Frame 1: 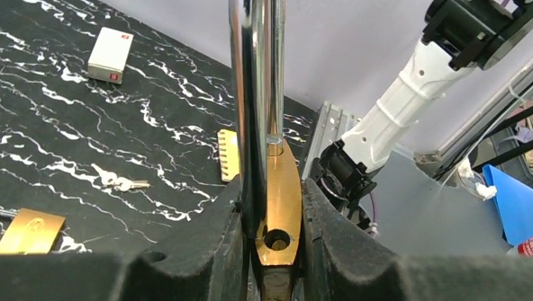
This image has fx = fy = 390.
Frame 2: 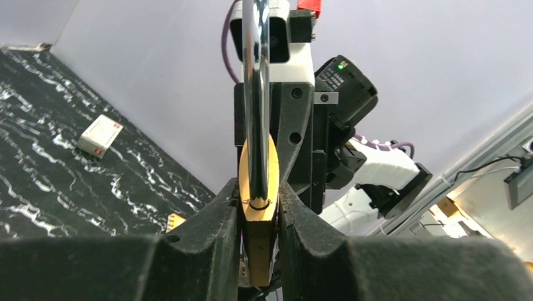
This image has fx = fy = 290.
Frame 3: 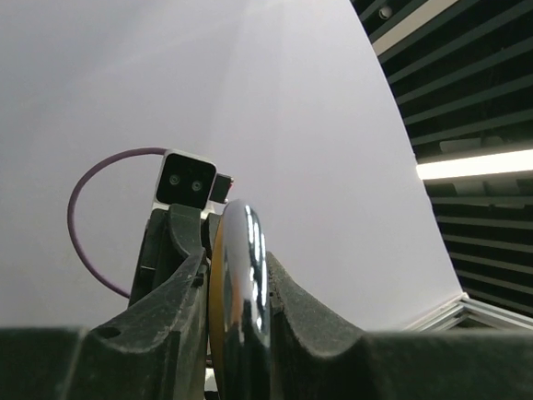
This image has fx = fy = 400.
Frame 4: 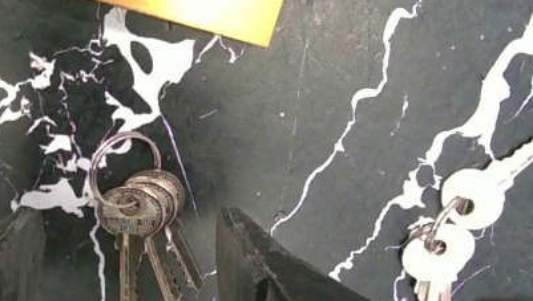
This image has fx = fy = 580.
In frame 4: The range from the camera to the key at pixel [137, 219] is 169mm.
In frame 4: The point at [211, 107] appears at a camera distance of 169mm.
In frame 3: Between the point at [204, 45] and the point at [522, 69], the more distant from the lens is the point at [522, 69].
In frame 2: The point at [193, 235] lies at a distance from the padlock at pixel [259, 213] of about 30mm.
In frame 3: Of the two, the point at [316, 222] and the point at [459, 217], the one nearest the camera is the point at [316, 222].
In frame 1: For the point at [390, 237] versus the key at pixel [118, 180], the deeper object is the point at [390, 237].
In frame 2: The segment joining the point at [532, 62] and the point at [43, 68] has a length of 1161mm.
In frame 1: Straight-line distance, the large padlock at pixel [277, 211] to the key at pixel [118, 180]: 495mm.
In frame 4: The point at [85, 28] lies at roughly 154mm from the camera.
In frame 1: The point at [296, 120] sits 812mm from the camera.
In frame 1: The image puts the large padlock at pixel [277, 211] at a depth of 111mm.
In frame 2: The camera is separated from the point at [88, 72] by 804mm.
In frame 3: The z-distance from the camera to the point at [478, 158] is 2359mm.
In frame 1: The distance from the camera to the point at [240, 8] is 86mm.
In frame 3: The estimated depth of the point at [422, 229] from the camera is 929mm.
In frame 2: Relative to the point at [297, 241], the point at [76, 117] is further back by 574mm.
